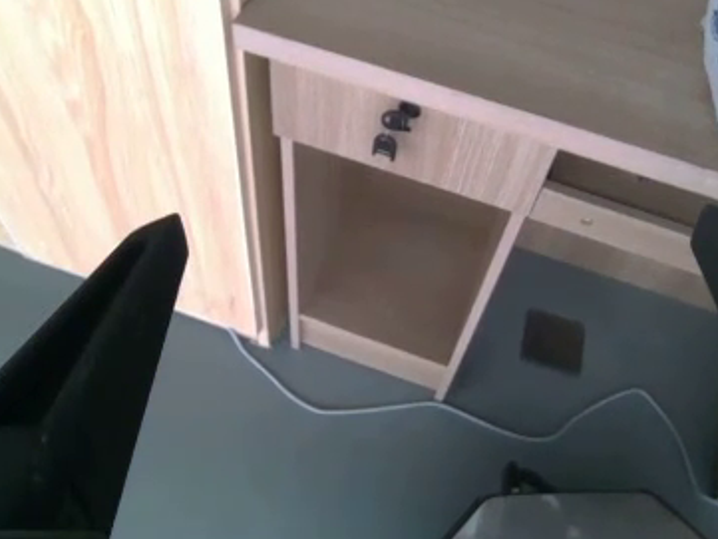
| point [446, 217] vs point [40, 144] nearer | Point [40, 144]. |
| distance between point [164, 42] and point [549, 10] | 38.6 cm. |
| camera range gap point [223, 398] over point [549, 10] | 49.4 cm. |
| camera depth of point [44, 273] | 125.0 cm. |
